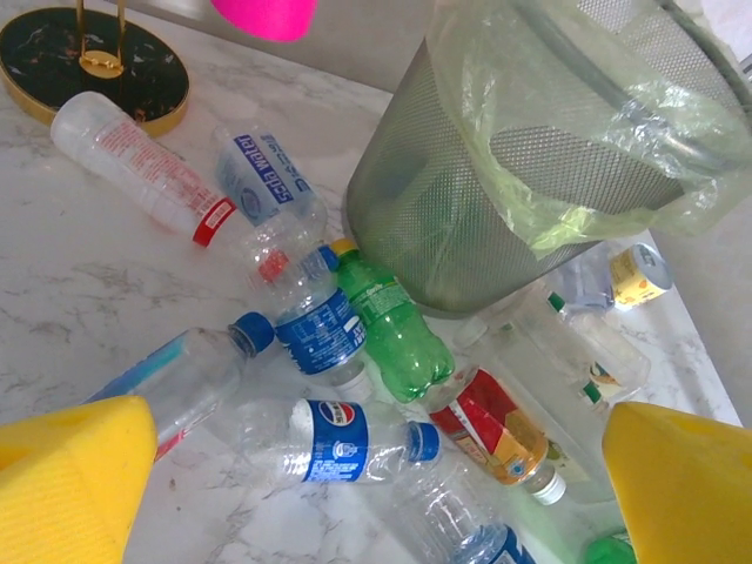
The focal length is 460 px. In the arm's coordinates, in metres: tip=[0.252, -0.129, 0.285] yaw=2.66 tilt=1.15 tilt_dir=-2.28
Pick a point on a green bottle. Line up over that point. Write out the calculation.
Green bottle: at (414, 358)
Where the gripper would land: (190, 523)
Offset right in the picture ≈ 0.144 m
Offset up in the picture ≈ 0.127 m
Picture right, in the arm's axes = (cos(yaw), sin(yaw)) = (cos(2.66), sin(2.66)) = (-0.886, 0.463)
Picture up, in the arm's axes = (-sin(yaw), cos(yaw)) = (-0.463, -0.886)
Move = offset right * picture right + offset up * picture up = 0.144 * (-0.886, 0.463) + 0.127 * (-0.463, -0.886) = (-0.186, -0.046) m
Goal = tip + move = (0.252, -0.129) + (-0.186, -0.046) = (0.066, -0.175) m
Distance to move = sqrt((-0.186)^2 + (-0.046)^2) = 0.192 m
Already lined up (within 0.02 m)? 0.192 >= 0.02, so no
